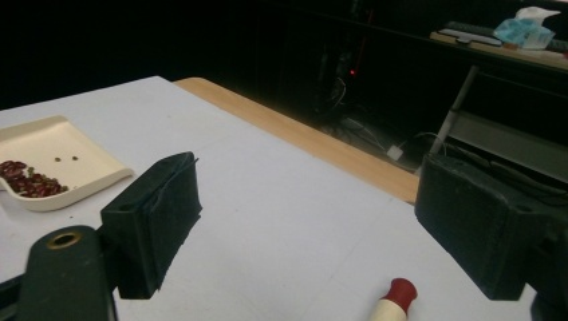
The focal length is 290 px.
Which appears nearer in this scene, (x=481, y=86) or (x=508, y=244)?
(x=508, y=244)

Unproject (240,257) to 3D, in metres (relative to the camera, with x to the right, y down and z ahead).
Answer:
(-0.040, 0.090, 0.270)

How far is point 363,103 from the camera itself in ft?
6.485

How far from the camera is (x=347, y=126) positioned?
6.573 ft

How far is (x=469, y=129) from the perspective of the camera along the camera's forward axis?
1.439 meters

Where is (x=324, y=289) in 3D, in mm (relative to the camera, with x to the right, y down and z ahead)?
(36, 112, 252)

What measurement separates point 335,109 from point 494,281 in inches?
75.23

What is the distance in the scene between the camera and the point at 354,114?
202.7 cm

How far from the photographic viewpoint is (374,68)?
5.976 ft

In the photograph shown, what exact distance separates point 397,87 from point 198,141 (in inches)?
62.38

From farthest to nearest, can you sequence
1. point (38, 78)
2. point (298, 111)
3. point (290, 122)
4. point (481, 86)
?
point (298, 111), point (481, 86), point (38, 78), point (290, 122)

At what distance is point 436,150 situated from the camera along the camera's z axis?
151.4 centimetres

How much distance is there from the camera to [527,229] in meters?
0.063

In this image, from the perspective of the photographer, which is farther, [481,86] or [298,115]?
[298,115]

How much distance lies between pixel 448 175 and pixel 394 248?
0.239m

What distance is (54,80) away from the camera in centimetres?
99.6

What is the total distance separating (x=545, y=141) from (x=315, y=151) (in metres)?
1.366
